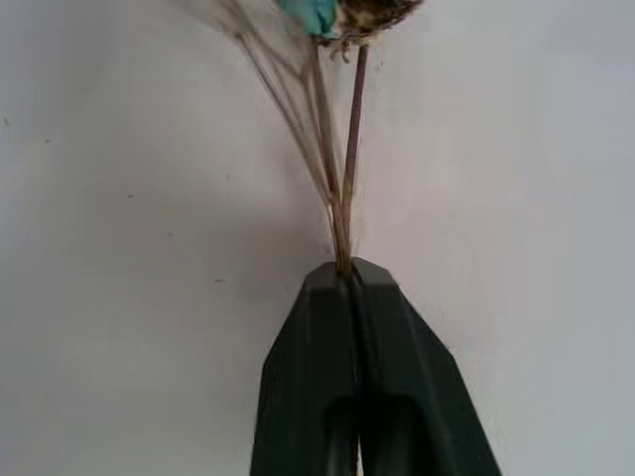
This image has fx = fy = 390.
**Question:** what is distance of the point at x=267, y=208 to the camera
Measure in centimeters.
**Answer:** 10.7 cm.

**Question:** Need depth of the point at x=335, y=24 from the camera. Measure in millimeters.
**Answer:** 88 mm.

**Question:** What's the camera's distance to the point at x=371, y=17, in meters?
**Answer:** 0.091 m.

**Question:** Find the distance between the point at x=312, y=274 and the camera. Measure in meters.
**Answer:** 0.085 m.

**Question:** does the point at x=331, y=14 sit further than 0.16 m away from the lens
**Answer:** No.

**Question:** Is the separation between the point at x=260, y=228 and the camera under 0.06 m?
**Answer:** No.

